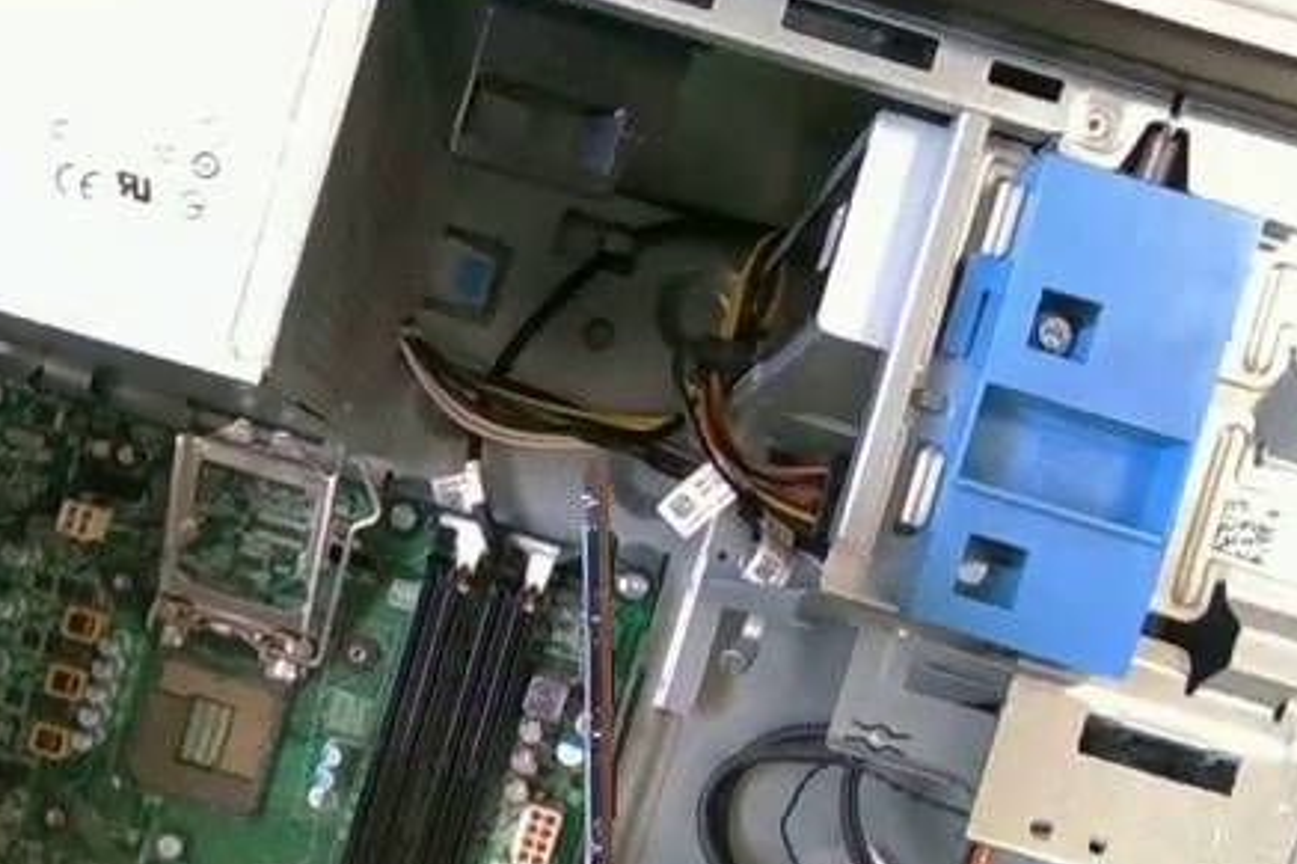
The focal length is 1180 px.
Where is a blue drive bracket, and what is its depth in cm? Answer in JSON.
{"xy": [1084, 339], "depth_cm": 19.9}
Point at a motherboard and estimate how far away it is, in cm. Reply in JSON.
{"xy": [185, 764], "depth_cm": 35.5}
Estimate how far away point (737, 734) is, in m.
0.368
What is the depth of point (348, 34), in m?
0.209
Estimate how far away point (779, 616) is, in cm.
35.8
